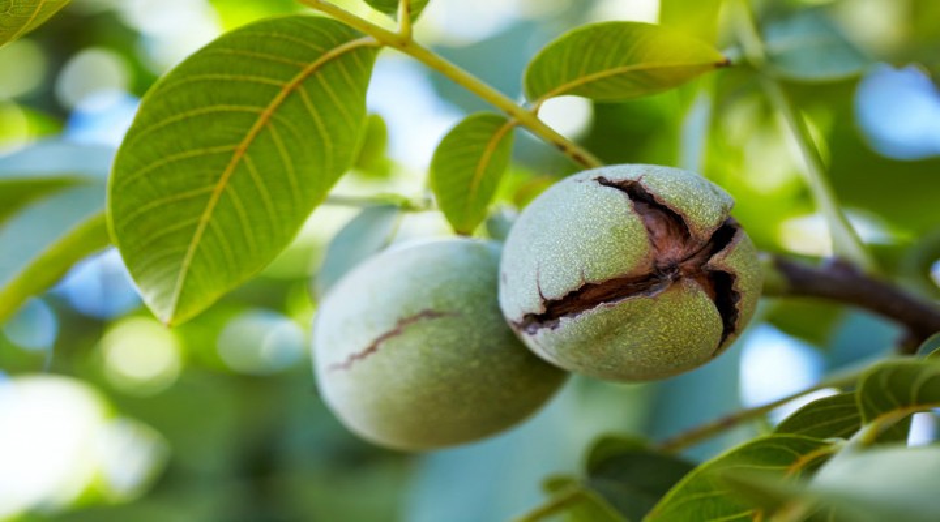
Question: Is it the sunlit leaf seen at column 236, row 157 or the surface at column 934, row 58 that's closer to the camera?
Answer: Pretty sure it's the sunlit leaf seen at column 236, row 157.

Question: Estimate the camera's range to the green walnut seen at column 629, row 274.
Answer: It's 27.7 centimeters away.

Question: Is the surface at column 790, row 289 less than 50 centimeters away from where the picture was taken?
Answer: yep

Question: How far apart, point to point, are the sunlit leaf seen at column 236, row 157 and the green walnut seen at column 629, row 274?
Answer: 8.6 centimeters

